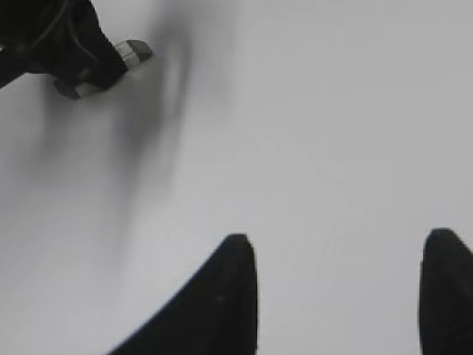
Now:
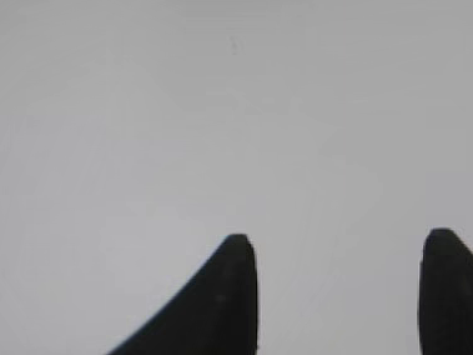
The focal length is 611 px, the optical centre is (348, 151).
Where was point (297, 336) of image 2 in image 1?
[297, 339]
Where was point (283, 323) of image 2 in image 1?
[284, 325]
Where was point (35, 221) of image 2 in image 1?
[33, 223]
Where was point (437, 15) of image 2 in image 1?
[437, 15]
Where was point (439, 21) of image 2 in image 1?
[439, 21]
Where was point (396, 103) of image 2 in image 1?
[396, 103]
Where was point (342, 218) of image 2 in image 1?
[342, 219]
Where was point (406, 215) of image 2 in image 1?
[406, 216]
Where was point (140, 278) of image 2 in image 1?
[139, 280]
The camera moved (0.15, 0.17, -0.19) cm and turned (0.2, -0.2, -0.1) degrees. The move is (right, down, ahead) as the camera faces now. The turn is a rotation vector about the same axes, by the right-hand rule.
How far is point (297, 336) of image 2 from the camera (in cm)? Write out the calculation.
Match in image 1: (297, 339)
Lens distortion: small
Corrected for the turn = (297, 339) rotated by (-0.2, 0.2, 0.1) degrees = (299, 341)
Parallax in y = 341 - 336 = 5 px, too small to triangulate
Estimated depth ≈ 32.4 cm
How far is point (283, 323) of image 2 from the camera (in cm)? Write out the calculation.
Match in image 1: (284, 325)
Lens distortion: small
Corrected for the turn = (284, 325) rotated by (-0.2, 0.2, 0.1) degrees = (286, 327)
Parallax in y = 327 - 323 = 4 px, too small to triangulate
Estimated depth ≈ 32.8 cm
